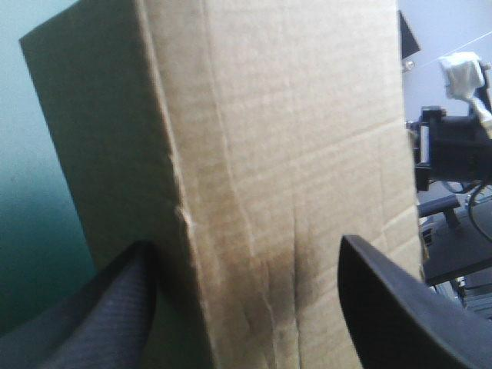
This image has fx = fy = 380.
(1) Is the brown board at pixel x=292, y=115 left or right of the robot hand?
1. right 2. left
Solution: 1.
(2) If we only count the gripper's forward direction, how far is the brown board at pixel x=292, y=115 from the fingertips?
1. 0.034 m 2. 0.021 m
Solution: 2.
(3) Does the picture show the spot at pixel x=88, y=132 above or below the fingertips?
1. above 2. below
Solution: 1.
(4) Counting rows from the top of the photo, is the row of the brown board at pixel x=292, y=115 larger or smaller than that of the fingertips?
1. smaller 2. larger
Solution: 1.
